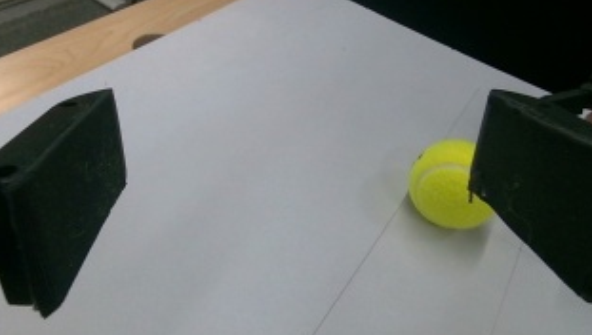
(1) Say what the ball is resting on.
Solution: The ball is on a flat white surface with thin lines on it.
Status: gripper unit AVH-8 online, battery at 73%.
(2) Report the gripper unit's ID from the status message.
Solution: AVH-8
(3) Which lies at the greater depth: the spot at pixel (459,29) or the ball @ (448,185)? Use a full sentence.
Solution: Comparing the ball @ (448,185) and the spot at pixel (459,29), the more distant object is the spot at pixel (459,29).
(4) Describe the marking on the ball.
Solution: The ball has a pale curved seam line running across it.
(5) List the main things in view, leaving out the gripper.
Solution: tennis ball, white surface, wooden edge
